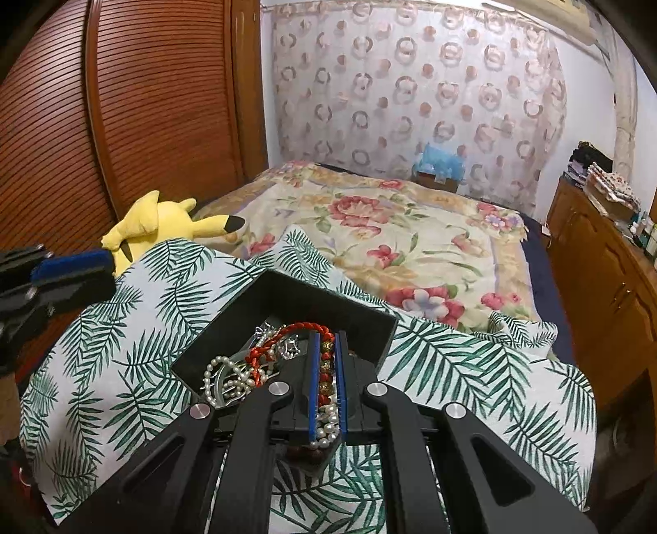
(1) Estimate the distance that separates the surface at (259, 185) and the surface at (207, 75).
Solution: About 0.63 m
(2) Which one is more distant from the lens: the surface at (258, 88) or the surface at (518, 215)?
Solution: The surface at (258, 88)
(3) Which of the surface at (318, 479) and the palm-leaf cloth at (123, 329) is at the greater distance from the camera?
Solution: The palm-leaf cloth at (123, 329)
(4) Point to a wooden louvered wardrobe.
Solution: (144, 103)
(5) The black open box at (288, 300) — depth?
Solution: About 0.23 m
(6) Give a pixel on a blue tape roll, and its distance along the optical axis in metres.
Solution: This photo doesn't show any blue tape roll.
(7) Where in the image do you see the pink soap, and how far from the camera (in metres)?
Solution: I don't see a pink soap.
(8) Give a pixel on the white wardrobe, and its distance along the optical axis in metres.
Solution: This image doesn't seem to have a white wardrobe in it.
